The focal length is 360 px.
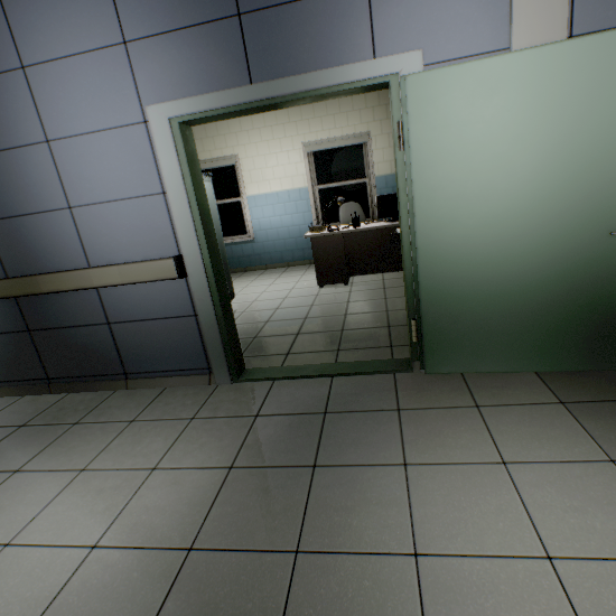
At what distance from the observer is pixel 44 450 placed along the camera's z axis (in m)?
2.63

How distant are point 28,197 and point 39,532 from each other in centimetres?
241

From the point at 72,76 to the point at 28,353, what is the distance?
2.41 m

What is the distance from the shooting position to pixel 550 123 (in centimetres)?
200

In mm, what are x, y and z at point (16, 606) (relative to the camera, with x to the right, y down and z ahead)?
(-1212, 1242, 1572)

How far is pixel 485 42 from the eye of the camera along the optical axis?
207cm

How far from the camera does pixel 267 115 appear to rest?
276 inches

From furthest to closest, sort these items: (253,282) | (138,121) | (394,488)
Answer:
(253,282) > (138,121) > (394,488)

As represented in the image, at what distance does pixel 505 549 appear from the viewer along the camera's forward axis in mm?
1426

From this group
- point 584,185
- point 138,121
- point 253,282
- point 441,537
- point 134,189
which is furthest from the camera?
point 253,282

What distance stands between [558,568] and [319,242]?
15.3 ft

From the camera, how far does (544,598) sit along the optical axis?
125 centimetres

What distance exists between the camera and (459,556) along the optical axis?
1434 mm

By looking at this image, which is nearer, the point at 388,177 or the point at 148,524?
the point at 148,524

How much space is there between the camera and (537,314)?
236 centimetres

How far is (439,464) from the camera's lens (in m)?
1.90

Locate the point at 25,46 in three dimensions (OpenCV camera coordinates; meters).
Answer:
(-1.97, -1.83, 2.54)

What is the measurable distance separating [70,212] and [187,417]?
6.11 feet

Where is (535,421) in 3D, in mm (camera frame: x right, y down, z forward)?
(1345, 667, 2074)

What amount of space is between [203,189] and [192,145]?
0.32m

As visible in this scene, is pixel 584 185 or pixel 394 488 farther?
pixel 584 185

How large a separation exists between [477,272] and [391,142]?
532 cm

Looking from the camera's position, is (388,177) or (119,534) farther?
(388,177)
